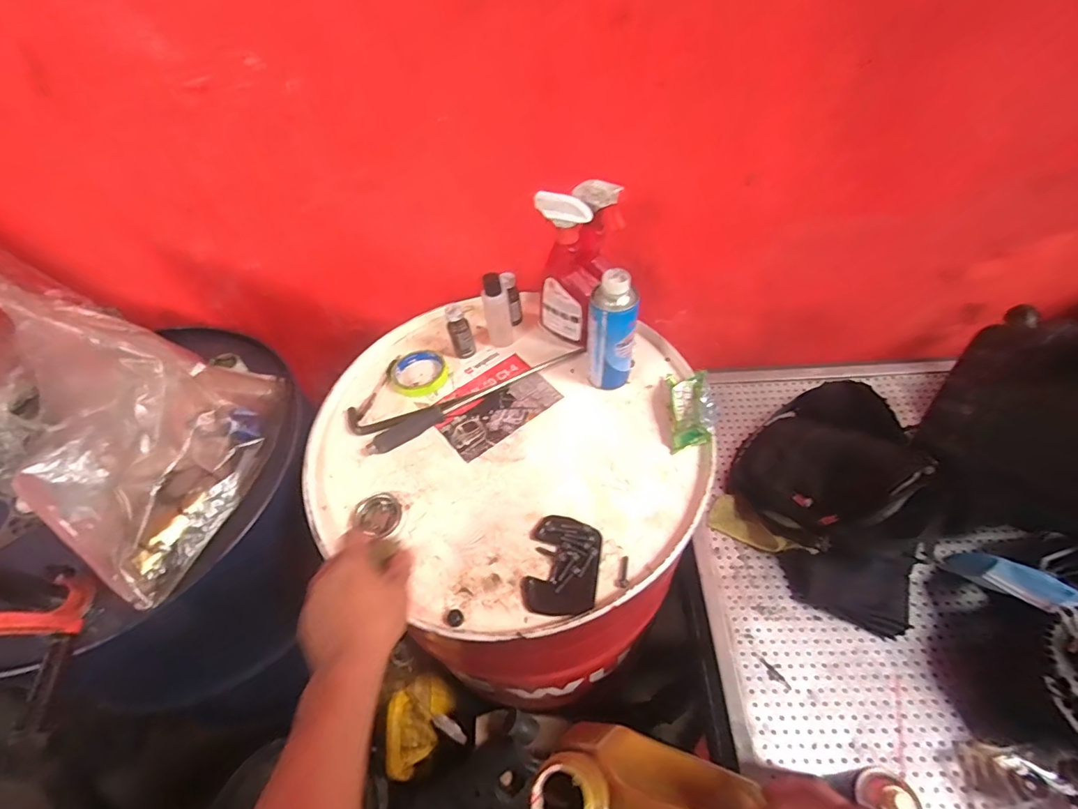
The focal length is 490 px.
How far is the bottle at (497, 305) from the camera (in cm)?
78.3
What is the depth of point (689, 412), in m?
0.674
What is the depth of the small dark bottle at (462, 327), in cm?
78.0
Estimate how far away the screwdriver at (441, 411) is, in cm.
74.7
